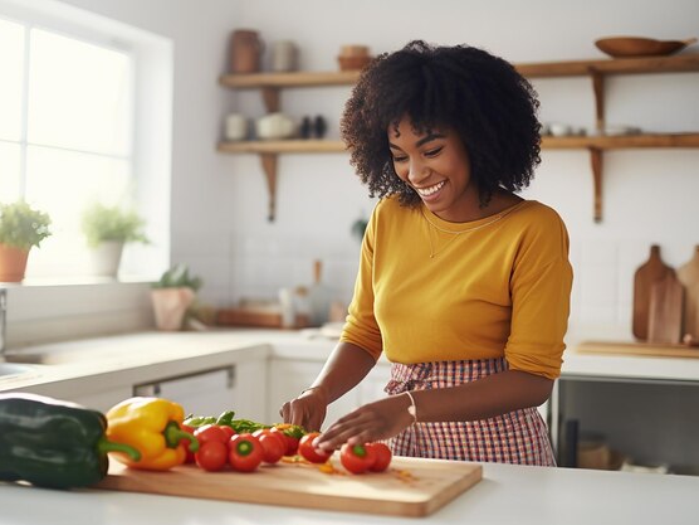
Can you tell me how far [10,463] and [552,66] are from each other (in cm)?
285

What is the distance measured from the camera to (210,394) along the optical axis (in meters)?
3.47

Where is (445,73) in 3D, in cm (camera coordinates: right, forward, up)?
(18, 199, 35)

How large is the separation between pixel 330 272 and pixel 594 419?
51.4 inches

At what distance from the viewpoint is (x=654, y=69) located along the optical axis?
3.86 m

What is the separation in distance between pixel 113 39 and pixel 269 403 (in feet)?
5.09

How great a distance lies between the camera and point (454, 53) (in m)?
2.03

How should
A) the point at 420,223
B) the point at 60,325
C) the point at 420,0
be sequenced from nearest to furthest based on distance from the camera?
1. the point at 420,223
2. the point at 60,325
3. the point at 420,0

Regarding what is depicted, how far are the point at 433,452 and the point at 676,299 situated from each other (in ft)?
6.85

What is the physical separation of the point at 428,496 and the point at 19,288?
2270mm

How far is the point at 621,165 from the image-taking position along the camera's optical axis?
4.05m

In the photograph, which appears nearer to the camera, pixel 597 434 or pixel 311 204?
pixel 597 434

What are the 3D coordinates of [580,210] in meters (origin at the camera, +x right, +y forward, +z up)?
(0.90, 4.12, 0.20)

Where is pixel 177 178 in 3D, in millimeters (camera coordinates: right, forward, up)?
(-696, 4290, 342)

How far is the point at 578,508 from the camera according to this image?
1576 millimetres

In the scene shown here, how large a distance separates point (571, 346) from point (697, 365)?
49cm

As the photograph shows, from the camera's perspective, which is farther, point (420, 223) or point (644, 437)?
point (644, 437)

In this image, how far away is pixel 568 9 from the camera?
4120 mm

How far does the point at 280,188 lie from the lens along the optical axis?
461cm

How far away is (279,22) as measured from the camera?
459cm

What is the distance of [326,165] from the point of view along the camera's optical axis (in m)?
4.51

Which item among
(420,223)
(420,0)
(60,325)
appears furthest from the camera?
(420,0)

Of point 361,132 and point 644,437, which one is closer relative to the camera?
point 361,132
